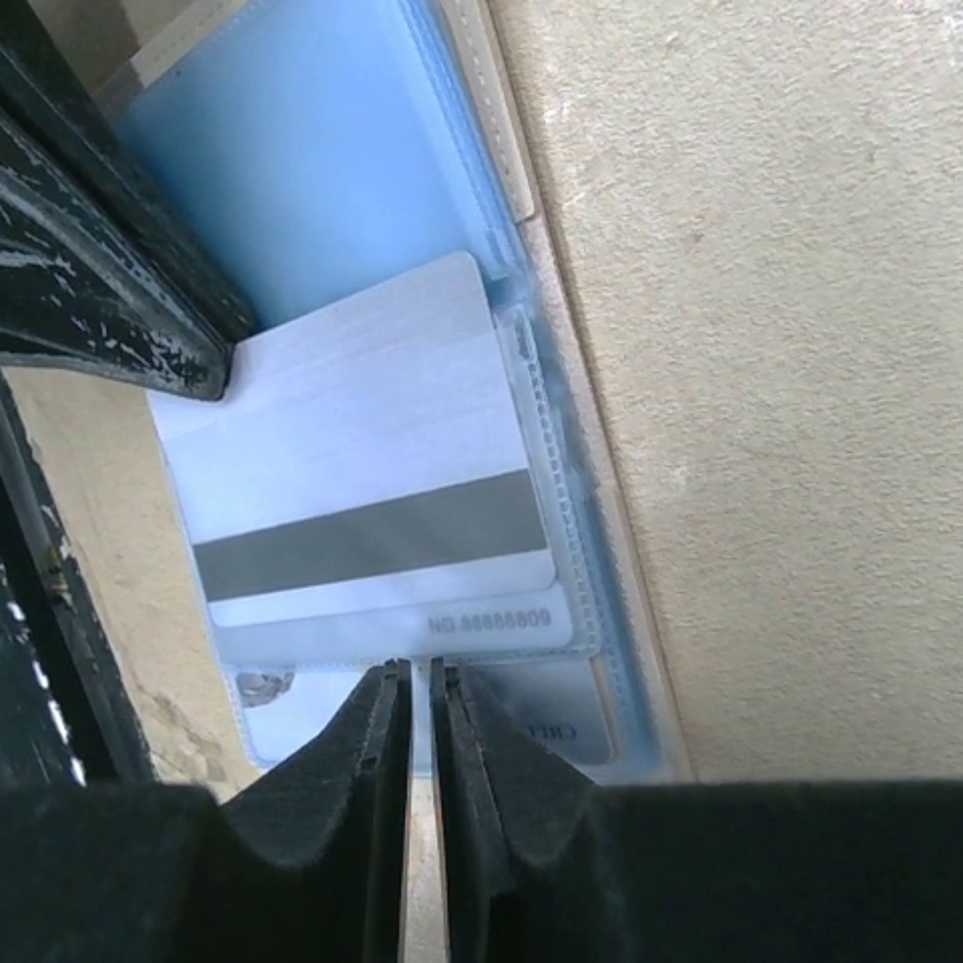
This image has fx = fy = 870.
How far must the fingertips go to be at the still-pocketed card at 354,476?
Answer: 3.3 cm
